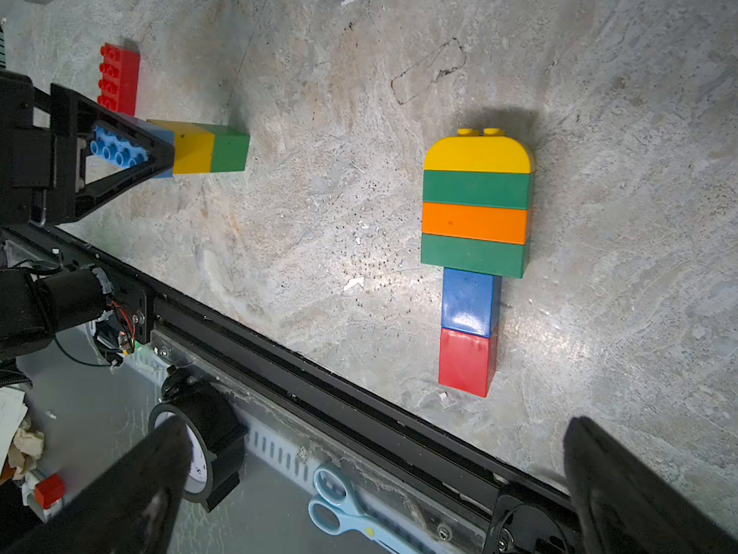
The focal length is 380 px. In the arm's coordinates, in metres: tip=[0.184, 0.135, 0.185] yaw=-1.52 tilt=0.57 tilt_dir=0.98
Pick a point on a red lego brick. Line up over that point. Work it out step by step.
Red lego brick: at (468, 352)
Where the gripper would land: (489, 284)
Offset right in the image ≈ -0.011 m
Offset up in the image ≈ -0.043 m
Image right, in the arm's axes = (cos(yaw), sin(yaw)) = (cos(-1.52), sin(-1.52)) = (0.051, -0.999)
Image up, in the arm's axes = (-sin(yaw), cos(yaw)) = (0.999, 0.051)
Move = offset right · image right + offset up · image up = -0.011 · (0.051, -0.999) + (-0.043) · (0.999, 0.051) = (-0.044, 0.009) m
Goal = tip + move = (0.184, 0.135) + (-0.044, 0.009) = (0.140, 0.144) m
Distance to move = √((-0.044)² + 0.009²) = 0.045 m
Lined up to begin with (within 0.02 m)? 0.045 ≥ 0.02, so no
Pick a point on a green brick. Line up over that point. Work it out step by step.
Green brick: at (482, 256)
Where the gripper would land: (489, 284)
Offset right in the image ≈ -0.005 m
Offset up in the image ≈ 0.016 m
Image right, in the arm's axes = (cos(yaw), sin(yaw)) = (cos(-1.52), sin(-1.52)) = (0.051, -0.999)
Image up, in the arm's axes = (-sin(yaw), cos(yaw)) = (0.999, 0.051)
Move = offset right · image right + offset up · image up = -0.005 · (0.051, -0.999) + 0.016 · (0.999, 0.051) = (0.016, 0.006) m
Goal = tip + move = (0.184, 0.135) + (0.016, 0.006) = (0.200, 0.141) m
Distance to move = √(0.016² + 0.006²) = 0.017 m
Lined up to begin with (within 0.02 m)? 0.017 < 0.02, so yes
